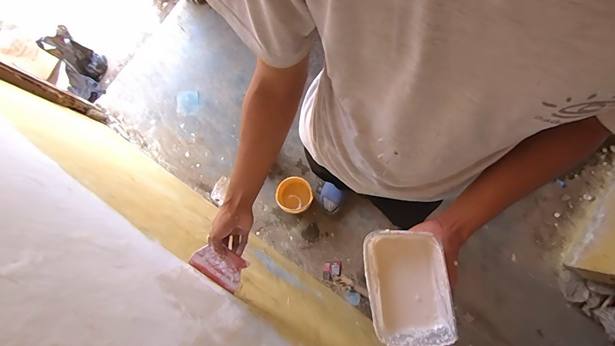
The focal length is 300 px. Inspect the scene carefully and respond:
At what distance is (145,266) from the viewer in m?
0.546

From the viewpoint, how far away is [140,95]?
5.028 ft

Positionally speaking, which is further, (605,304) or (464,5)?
(605,304)

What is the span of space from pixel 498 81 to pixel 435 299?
380 mm

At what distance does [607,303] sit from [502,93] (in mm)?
1646

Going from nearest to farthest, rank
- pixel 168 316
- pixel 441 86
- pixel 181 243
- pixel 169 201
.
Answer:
pixel 441 86 < pixel 168 316 < pixel 181 243 < pixel 169 201

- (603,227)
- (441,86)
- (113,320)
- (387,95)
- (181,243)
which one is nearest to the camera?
(441,86)

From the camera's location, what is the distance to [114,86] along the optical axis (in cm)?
151.2

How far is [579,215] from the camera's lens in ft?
4.479

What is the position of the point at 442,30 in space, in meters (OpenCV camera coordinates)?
(0.093, -0.099, 0.204)

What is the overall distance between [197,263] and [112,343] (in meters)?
0.317

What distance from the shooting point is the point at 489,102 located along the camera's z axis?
0.250 m

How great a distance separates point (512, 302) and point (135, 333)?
1.524 meters

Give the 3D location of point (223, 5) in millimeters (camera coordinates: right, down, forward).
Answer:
(-95, -189, 339)

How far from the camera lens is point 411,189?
0.496 m

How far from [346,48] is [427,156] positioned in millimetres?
177

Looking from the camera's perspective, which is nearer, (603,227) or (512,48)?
(512,48)

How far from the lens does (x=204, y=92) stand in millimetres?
1503

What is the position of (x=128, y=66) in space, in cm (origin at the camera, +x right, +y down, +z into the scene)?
(-88.6, -52.7, 150.7)

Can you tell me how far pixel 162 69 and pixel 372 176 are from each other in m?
1.456

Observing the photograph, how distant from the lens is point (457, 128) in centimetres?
30.0

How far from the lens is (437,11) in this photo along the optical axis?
0.632 feet

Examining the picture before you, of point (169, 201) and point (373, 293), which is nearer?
point (373, 293)
